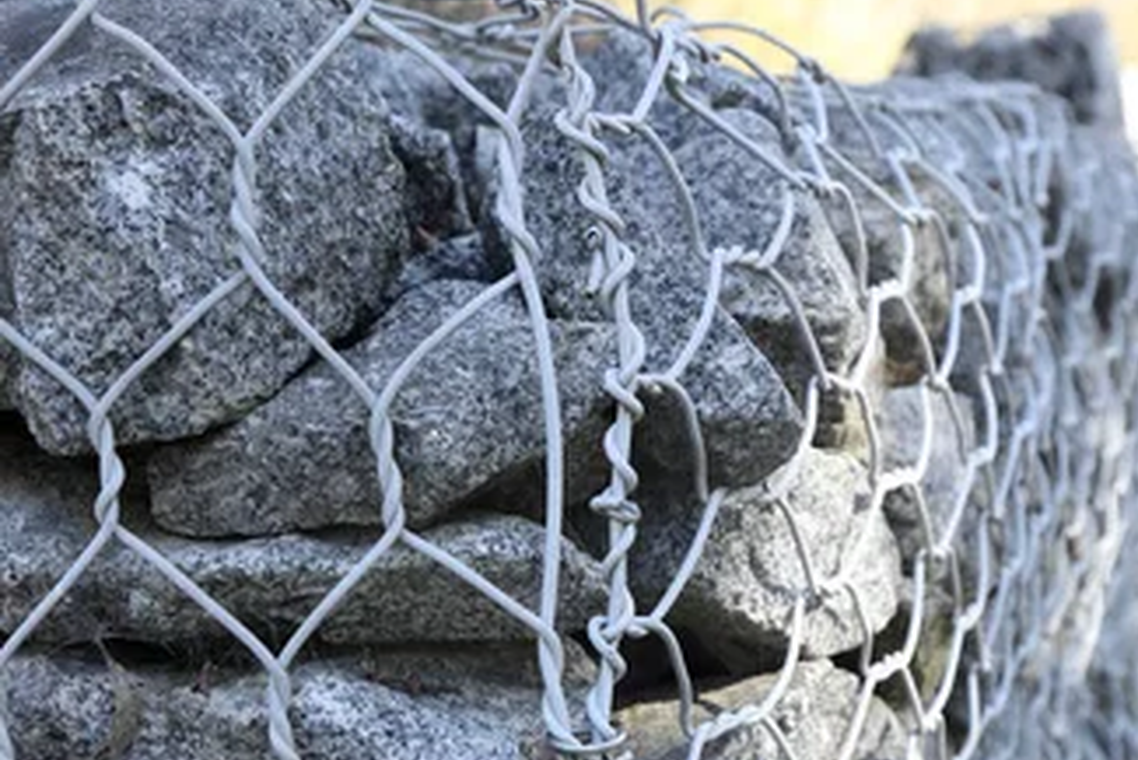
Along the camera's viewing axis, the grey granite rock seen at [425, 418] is 27.1 inches out.
